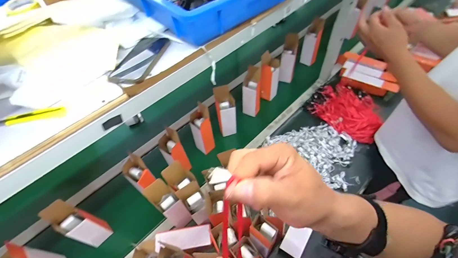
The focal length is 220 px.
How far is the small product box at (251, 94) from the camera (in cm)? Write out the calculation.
Endpoints: (251, 65), (250, 116)
Physical span ≈ 23.0 cm
Span in the image = sqrt((251 - 250)^2 + (116 - 65)^2) = 51 px
Depth = focal length * physical span / span in the image = 220 * 23.0 / 51 = 99.2 cm
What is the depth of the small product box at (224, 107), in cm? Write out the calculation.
Endpoints: (221, 85), (230, 135)
Physical span ≈ 21.6 cm
Span in the image = sqrt((230 - 221)^2 + (135 - 85)^2) = 51 px
Depth = focal length * physical span / span in the image = 220 * 21.6 / 51 = 93.2 cm
